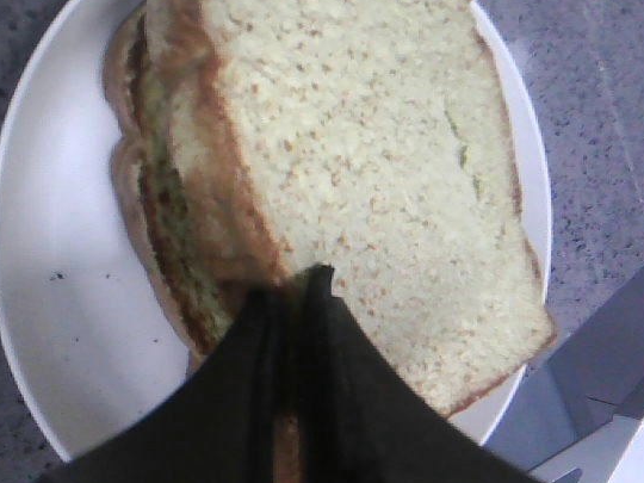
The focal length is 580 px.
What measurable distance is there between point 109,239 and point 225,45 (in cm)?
6.5

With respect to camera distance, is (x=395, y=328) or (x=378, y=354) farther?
(x=395, y=328)

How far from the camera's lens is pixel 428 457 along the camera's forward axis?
0.220 feet

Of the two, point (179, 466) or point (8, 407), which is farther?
point (8, 407)

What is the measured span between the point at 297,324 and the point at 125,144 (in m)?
0.06

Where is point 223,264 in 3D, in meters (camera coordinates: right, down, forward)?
(-0.022, 0.005, 0.128)

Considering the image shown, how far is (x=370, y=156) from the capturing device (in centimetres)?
14.5

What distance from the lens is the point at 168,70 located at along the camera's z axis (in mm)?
125

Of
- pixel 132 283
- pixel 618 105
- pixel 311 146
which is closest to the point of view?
pixel 311 146

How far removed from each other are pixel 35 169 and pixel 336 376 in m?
0.09

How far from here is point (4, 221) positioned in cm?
12.8

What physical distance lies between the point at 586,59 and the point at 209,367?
0.24 m

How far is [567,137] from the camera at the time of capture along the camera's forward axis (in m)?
0.26

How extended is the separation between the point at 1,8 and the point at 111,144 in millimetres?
42

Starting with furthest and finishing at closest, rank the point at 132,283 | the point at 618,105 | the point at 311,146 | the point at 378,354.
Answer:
1. the point at 618,105
2. the point at 132,283
3. the point at 311,146
4. the point at 378,354

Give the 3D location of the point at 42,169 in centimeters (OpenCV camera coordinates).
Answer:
(-6.8, -1.7, 14.0)

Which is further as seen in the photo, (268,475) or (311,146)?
(311,146)

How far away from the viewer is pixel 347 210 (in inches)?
5.49

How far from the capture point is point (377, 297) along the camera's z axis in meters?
0.15

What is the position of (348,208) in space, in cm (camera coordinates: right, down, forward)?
(0.6, -0.8, 14.0)

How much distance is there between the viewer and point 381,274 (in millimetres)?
147

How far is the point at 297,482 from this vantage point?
115 mm
